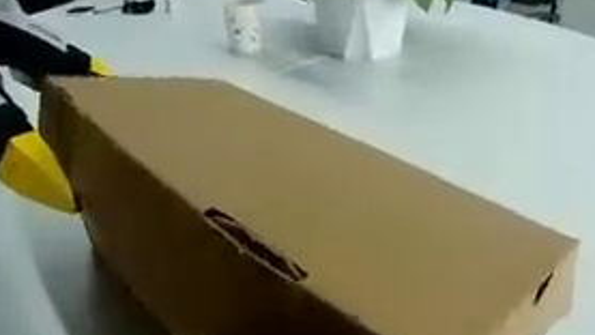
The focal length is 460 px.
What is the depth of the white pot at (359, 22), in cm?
71.2
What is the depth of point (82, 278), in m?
0.29
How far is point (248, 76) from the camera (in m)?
0.63
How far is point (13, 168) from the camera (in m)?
0.17
